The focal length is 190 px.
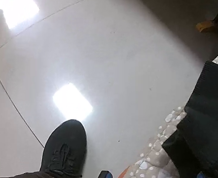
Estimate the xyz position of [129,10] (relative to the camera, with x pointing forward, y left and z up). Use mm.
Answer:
(676, -63, 303)

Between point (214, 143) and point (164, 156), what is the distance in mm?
57

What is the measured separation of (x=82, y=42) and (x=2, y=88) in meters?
0.28

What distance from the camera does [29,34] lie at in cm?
58.6

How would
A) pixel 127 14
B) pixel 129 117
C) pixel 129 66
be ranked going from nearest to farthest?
pixel 129 117, pixel 129 66, pixel 127 14

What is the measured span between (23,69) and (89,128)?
0.28m

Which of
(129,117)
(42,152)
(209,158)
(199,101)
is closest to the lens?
(209,158)

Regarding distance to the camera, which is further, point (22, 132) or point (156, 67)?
point (156, 67)

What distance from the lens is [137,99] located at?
20.59 inches

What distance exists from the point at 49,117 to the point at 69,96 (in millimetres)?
78

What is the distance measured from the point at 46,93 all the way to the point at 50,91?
0.01 meters

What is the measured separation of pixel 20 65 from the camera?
0.53m

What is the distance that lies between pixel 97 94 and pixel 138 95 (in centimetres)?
11.7

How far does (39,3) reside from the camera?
65.6 centimetres

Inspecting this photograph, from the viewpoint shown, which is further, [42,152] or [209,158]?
[42,152]

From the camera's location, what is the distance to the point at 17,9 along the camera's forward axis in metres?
0.64

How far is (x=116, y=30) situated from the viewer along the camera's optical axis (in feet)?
2.05

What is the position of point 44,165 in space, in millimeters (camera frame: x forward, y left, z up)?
(368, 150, -155)

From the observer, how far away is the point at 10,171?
1.327 ft

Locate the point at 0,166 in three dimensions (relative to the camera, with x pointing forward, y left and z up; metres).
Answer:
(0.405, 0.300, -0.178)

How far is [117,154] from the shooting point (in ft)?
1.49

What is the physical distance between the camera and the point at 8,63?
1.743ft

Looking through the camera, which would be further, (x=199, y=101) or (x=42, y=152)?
(x=42, y=152)
